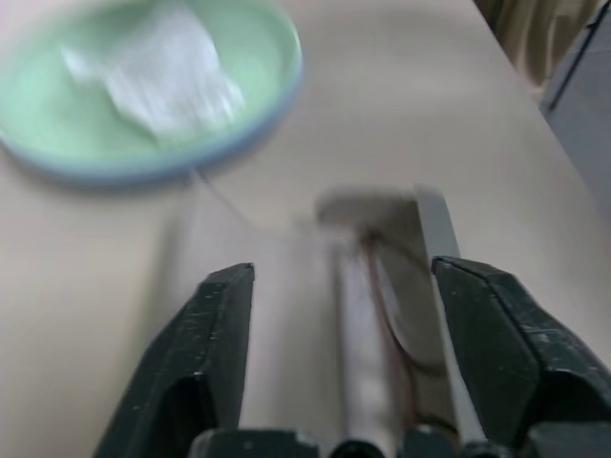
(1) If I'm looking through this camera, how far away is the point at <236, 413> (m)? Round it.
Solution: 0.07
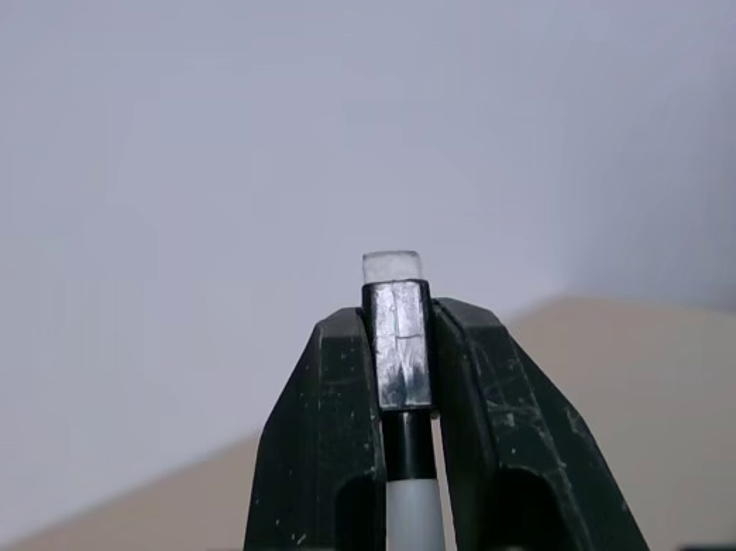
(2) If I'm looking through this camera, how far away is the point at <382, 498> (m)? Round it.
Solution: 0.06
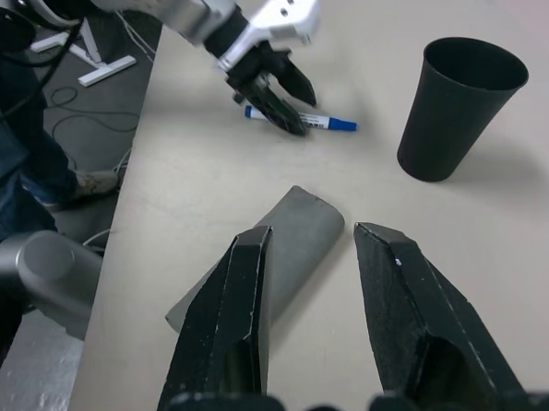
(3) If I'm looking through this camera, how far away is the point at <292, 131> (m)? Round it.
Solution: 0.38
